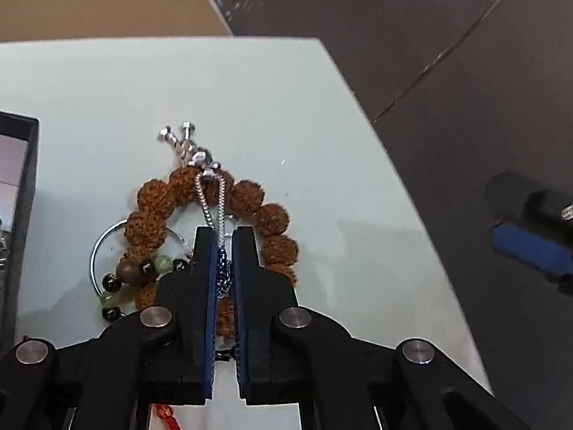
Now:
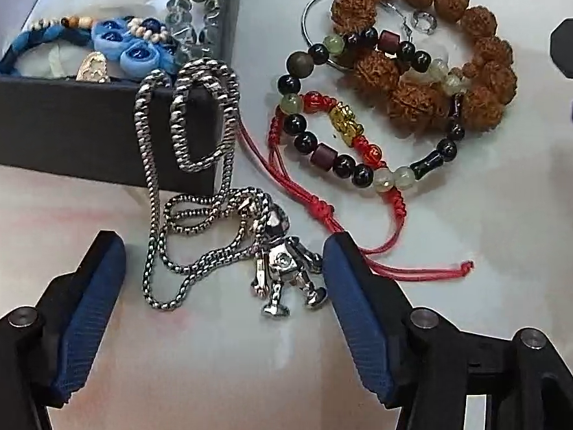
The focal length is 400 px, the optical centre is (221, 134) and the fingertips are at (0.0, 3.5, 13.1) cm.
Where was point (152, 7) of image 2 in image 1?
out of view
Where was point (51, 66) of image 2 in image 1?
out of view
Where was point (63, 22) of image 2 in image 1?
out of view
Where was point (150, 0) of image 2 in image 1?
out of view
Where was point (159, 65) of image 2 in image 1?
out of view
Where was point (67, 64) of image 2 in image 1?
out of view
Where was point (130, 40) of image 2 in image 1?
out of view
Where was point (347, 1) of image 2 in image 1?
[140, 226]
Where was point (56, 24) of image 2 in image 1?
out of view
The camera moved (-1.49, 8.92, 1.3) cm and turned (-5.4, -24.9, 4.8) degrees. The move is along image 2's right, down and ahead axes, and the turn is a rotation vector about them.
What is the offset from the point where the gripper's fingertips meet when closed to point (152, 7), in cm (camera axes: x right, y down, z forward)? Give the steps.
Same point in image 1: out of view, so can't triangulate
Estimated depth ~ 15.4 cm
Right of the camera ~ -2.8 cm
Down from the camera ~ -5.1 cm
From the fingertips = (right, down, depth) - fingertips = (-2.8, -5.1, 15.4) - (0.0, 3.5, 13.1) = (-2.8, -8.6, 2.3) cm
Between the fingers? no
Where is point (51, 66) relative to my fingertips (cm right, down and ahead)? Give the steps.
Same point in image 1: out of view, so can't triangulate
Estimated depth ~ 14.4 cm
Right of the camera ~ -6.6 cm
Down from the camera ~ -2.7 cm
From the fingertips = (right, down, depth) - fingertips = (-6.6, -2.7, 14.4) - (0.0, 3.5, 13.1) = (-6.6, -6.2, 1.3) cm
Between the fingers? no
